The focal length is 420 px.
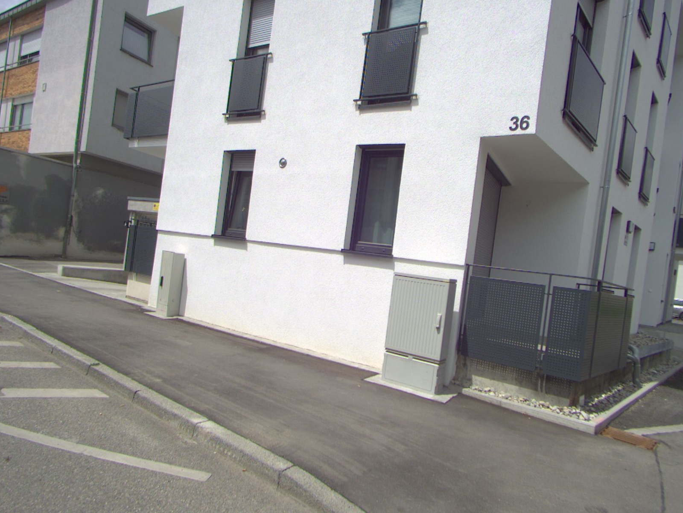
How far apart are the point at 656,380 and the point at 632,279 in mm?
3290

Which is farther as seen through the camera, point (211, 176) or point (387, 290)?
point (211, 176)

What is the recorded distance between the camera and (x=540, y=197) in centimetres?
741

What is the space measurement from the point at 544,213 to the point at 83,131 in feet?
50.9

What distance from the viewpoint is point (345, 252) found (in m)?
6.31

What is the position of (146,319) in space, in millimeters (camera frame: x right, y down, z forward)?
(-3551, 1104, 7643)

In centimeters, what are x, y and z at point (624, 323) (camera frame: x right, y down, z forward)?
(403, 92, 599)

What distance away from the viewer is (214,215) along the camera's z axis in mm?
7993

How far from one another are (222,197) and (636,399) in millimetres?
7441

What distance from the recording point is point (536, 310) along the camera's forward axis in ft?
16.6

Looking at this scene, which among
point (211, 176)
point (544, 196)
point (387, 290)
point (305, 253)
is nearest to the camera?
point (387, 290)

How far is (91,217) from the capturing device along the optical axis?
1594 cm

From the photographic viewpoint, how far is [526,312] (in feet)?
16.7

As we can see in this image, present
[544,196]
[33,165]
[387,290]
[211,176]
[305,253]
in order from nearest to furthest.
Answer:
[387,290]
[305,253]
[544,196]
[211,176]
[33,165]

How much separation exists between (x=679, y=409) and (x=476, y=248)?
3.75m

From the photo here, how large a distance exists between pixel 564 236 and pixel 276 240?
4.87 m

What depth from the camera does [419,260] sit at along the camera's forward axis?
229 inches

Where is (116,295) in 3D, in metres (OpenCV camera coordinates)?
(-5.36, 0.89, 10.00)

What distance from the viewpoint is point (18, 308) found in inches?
293

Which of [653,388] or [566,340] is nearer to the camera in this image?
[566,340]

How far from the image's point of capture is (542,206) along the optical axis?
7385mm

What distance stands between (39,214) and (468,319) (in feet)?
49.9

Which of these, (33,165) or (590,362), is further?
(33,165)
